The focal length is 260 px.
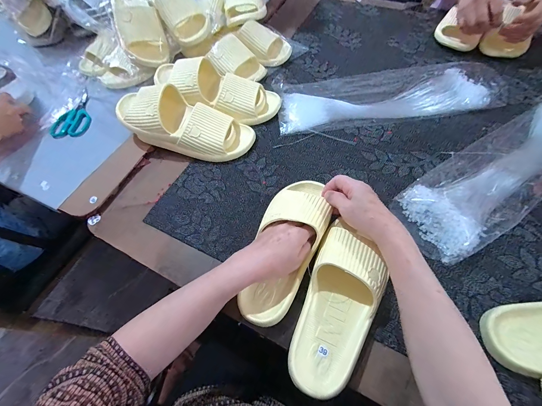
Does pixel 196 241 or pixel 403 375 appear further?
pixel 196 241

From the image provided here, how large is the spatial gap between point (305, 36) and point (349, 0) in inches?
9.26

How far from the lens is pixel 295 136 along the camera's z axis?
53.9cm

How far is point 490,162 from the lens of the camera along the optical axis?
1.541ft

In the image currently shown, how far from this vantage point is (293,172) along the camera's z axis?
0.50 meters

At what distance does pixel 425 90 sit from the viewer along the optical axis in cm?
56.8

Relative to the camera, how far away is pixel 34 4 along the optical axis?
2.201 ft

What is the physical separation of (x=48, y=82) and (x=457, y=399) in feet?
3.14

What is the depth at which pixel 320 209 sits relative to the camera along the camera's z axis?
397mm

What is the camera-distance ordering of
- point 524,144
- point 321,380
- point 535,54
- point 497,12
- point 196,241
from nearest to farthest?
point 321,380, point 196,241, point 524,144, point 497,12, point 535,54

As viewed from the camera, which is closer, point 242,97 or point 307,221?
point 307,221

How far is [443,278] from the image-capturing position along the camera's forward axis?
385mm

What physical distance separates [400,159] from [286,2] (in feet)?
2.28

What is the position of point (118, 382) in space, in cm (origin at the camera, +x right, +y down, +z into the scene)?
(-16.6, 19.5, 27.7)

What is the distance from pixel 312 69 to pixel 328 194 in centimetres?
40.8

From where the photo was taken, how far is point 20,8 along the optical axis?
2.174 feet

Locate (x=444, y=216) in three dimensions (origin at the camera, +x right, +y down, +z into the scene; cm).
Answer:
(27.1, 2.0, 39.9)

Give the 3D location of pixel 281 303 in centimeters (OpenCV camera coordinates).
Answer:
(1.5, 14.1, 35.7)

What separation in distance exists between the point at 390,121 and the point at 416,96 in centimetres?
8.9

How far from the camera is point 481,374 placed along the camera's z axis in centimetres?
23.6

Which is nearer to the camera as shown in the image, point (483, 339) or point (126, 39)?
point (483, 339)

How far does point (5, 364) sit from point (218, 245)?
4.143 feet

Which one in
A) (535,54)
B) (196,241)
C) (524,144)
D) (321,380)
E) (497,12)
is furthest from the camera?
(535,54)
